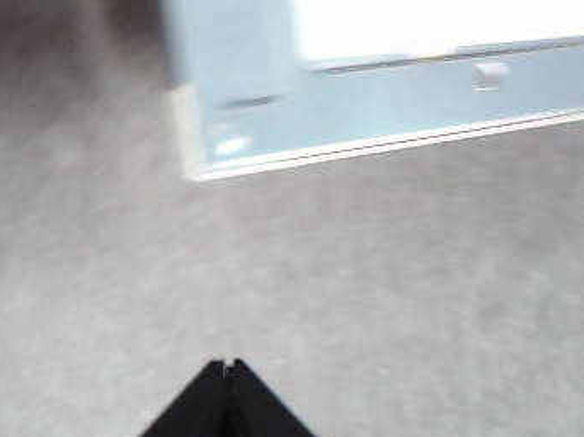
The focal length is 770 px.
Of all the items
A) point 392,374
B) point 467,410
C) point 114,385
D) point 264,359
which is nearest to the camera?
point 114,385

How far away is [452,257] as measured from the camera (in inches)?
10.54

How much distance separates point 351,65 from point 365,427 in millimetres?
126

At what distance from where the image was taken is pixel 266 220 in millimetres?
225

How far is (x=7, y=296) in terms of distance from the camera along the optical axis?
0.608 ft

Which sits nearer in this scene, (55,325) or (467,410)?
(55,325)

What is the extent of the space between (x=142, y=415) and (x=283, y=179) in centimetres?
7.8

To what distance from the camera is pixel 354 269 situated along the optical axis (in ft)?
0.804

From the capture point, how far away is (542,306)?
0.295m

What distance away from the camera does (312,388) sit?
0.785 ft

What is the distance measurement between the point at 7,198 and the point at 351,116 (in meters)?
0.085

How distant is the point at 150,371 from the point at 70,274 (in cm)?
3.6

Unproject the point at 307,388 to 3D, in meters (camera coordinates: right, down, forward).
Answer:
(0.005, 0.053, 0.239)

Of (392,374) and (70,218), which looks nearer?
(70,218)

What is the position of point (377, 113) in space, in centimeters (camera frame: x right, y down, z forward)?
(2.0, -2.5, 18.3)

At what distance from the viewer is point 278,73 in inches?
6.64

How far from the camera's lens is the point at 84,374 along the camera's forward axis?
7.79 inches

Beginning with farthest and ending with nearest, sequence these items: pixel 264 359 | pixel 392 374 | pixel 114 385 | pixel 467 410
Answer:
pixel 467 410
pixel 392 374
pixel 264 359
pixel 114 385

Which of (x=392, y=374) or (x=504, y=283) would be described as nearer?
(x=392, y=374)

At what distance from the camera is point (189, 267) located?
0.212 meters

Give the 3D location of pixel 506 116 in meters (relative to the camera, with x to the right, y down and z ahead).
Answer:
(0.055, -0.026, 0.205)

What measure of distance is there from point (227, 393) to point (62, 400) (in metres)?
0.097

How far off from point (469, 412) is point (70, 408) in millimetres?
146
